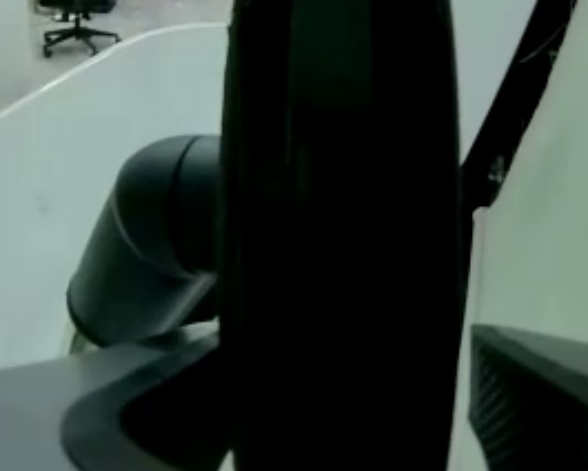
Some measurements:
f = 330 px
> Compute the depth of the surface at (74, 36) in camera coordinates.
About 219.1 cm
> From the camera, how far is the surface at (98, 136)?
About 85.0 cm
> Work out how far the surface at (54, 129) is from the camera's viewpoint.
About 74.9 cm
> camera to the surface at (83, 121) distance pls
About 80.5 cm
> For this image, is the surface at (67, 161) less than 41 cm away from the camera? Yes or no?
No
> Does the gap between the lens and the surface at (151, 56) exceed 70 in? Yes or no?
No
